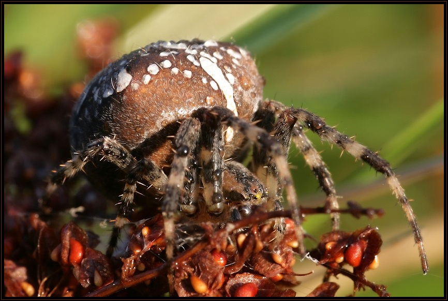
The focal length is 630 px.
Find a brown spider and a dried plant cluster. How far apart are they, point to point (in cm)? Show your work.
Brown spider: pixel (200, 140), depth ≈ 4.3 cm
Dried plant cluster: pixel (146, 246), depth ≈ 3.7 cm
Difference across the image ≈ 0.7 cm
Depth difference = 4.3 - 3.7 = 0.6 cm
Straight-line distance = sqrt(difference across the image^2 + depth difference^2) = sqrt(0.7^2 + 0.6^2) = 0.9 cm
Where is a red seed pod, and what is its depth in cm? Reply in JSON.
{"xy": [75, 252], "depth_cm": 3.9}
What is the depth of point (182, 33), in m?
0.06
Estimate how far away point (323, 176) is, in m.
0.04
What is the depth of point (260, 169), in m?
0.05
